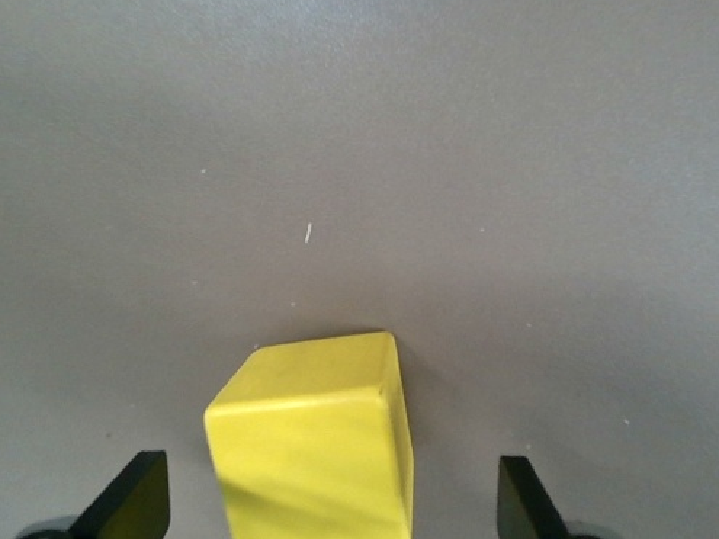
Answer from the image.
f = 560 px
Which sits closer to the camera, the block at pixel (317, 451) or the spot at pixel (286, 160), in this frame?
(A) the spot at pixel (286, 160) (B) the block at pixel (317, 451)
B
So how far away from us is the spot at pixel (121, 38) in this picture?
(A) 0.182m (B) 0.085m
A
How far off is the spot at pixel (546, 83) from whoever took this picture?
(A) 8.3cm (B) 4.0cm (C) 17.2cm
C
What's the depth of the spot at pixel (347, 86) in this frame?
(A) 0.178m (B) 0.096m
A
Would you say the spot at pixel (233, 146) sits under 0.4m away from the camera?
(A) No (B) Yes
B
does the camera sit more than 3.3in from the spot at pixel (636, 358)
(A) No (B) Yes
B
